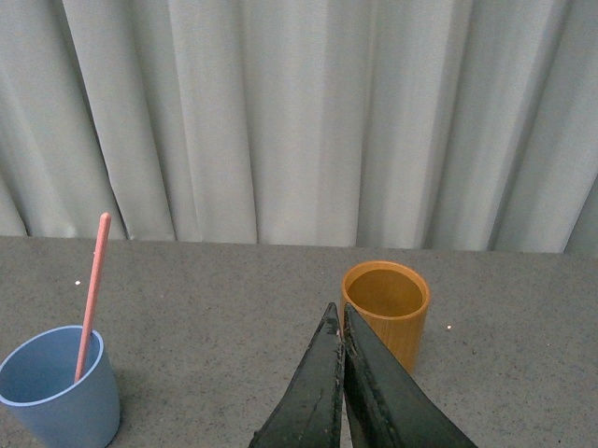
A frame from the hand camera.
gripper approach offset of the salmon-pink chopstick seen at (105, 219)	151 millimetres
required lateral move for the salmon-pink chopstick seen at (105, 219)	left
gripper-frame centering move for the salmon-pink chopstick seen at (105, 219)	left: 144 millimetres, down: 54 millimetres
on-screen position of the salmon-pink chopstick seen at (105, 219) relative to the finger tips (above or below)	above
